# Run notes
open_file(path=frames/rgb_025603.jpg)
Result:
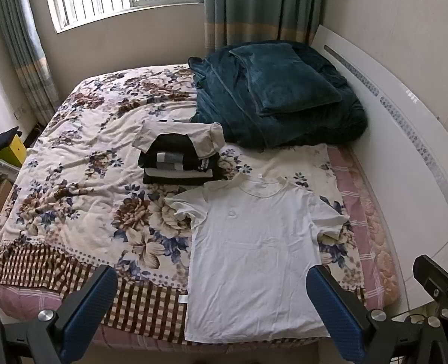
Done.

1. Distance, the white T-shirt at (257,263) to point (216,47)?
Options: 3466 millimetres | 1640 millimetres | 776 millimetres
1640 millimetres
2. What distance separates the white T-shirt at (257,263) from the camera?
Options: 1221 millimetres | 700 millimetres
700 millimetres
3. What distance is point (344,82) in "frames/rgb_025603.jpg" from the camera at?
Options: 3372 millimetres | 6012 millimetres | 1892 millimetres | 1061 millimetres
1061 millimetres
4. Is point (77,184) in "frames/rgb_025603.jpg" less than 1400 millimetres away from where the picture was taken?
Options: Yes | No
Yes
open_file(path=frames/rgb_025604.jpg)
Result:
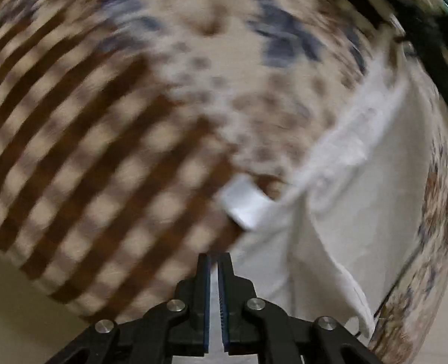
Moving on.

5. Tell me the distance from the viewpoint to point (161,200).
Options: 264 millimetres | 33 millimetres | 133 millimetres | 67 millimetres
133 millimetres
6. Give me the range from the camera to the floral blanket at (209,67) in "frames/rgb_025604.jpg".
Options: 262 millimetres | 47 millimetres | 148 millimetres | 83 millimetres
148 millimetres
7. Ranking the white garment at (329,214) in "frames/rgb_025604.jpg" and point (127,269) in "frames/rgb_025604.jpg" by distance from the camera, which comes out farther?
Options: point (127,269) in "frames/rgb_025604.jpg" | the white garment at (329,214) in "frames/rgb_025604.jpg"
the white garment at (329,214) in "frames/rgb_025604.jpg"
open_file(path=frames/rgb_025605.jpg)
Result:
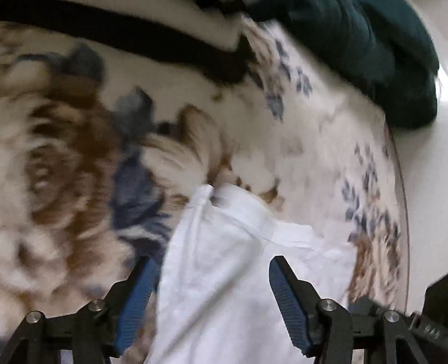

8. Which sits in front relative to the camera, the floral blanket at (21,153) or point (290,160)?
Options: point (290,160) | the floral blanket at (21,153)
the floral blanket at (21,153)
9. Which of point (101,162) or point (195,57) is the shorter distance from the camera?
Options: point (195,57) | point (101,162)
point (101,162)
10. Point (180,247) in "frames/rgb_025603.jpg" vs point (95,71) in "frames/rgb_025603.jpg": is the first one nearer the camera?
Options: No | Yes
Yes
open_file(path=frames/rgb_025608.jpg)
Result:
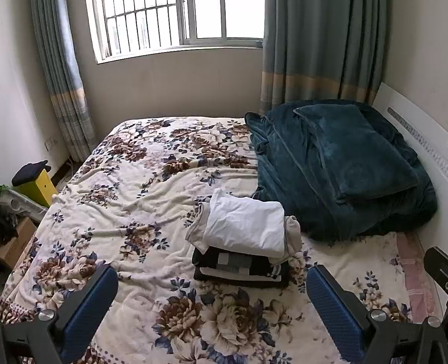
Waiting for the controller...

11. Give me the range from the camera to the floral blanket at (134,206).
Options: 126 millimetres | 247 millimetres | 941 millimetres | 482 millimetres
941 millimetres
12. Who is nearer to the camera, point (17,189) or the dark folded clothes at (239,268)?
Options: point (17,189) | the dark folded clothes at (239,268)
the dark folded clothes at (239,268)
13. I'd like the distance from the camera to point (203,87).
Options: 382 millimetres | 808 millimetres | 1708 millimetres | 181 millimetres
1708 millimetres
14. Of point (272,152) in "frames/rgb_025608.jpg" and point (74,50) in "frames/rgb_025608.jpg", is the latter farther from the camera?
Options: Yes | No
Yes
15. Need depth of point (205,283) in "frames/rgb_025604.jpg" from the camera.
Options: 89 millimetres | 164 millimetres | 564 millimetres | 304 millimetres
89 millimetres
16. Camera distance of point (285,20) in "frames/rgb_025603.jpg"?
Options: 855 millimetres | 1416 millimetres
1416 millimetres
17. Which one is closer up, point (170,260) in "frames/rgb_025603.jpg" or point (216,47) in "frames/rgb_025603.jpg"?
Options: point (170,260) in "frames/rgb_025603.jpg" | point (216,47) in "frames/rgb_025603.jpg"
point (170,260) in "frames/rgb_025603.jpg"
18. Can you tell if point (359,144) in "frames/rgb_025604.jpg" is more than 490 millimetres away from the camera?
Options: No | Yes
No
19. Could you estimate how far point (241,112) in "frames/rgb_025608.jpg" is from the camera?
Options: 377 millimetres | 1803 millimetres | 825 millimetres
1803 millimetres
